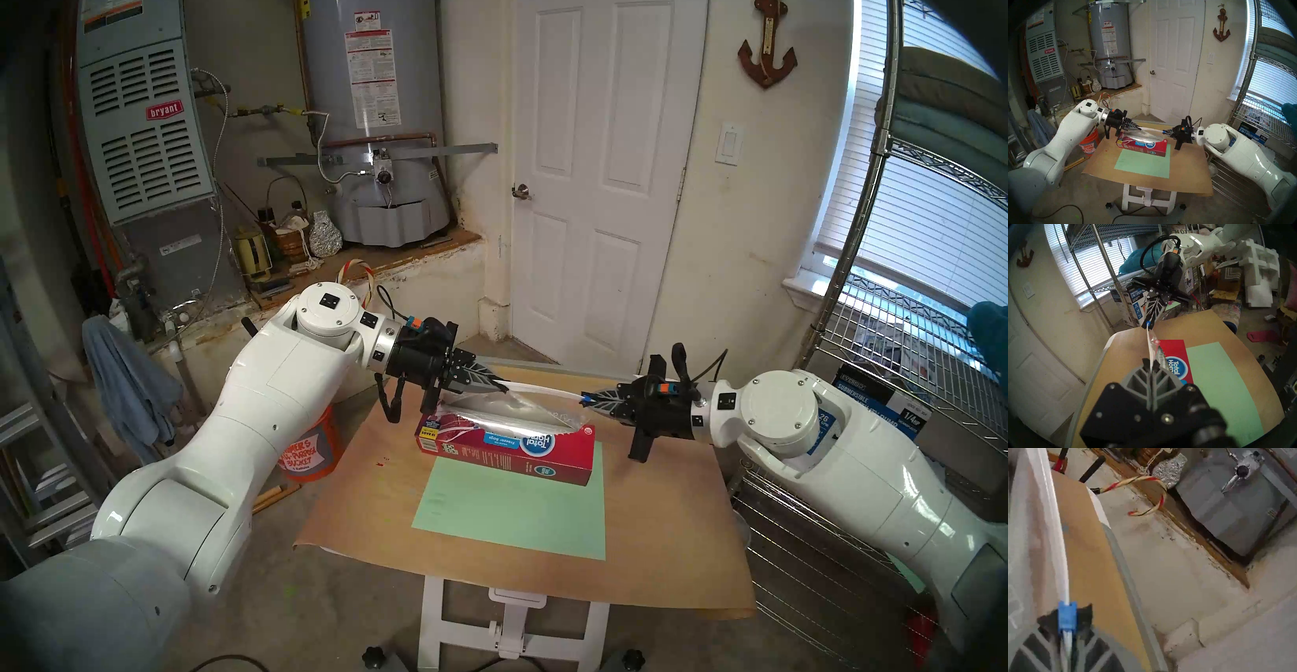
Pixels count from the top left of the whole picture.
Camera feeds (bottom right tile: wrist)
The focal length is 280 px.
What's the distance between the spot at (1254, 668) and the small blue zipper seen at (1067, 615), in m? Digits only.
1.331
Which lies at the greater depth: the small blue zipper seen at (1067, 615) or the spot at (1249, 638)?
spot at (1249, 638)
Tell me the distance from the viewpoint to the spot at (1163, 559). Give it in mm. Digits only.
1544
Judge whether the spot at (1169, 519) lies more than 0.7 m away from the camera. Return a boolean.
True
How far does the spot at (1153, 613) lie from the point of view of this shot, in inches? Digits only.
68.6
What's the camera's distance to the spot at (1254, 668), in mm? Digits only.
1268
